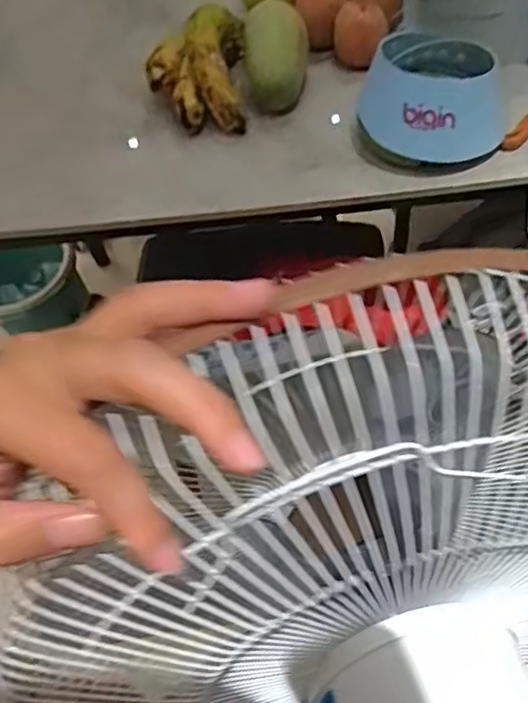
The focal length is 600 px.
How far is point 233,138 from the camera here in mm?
829

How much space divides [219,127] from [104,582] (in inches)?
27.68

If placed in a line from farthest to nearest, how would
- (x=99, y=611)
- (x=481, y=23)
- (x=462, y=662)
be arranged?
1. (x=481, y=23)
2. (x=462, y=662)
3. (x=99, y=611)

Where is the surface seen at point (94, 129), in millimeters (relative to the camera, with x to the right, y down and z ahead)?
(-216, -276, 939)

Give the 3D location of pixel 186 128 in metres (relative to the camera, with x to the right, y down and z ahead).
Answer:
(-0.084, -0.254, 0.834)

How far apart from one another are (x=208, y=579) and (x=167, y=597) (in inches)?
0.73

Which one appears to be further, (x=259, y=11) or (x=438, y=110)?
(x=259, y=11)

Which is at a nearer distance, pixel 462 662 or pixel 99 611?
pixel 99 611

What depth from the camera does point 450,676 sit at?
0.244m

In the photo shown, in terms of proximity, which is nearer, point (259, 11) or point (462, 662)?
point (462, 662)

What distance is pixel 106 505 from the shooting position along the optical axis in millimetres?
182

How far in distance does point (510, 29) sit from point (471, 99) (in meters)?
0.166

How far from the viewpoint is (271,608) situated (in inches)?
8.79

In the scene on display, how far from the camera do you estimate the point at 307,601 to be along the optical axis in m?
0.224

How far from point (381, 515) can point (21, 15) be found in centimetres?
127.5

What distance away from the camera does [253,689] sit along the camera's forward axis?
280mm

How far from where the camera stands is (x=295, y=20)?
32.87 inches

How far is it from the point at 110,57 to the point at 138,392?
0.925 metres

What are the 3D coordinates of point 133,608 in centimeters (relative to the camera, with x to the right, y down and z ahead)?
(-4.8, 9.6, 21.4)

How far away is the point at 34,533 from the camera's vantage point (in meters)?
0.181

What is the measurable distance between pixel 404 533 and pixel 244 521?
0.065 metres

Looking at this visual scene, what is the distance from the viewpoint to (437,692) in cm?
23.8

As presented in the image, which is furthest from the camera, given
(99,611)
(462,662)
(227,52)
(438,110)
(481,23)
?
(227,52)
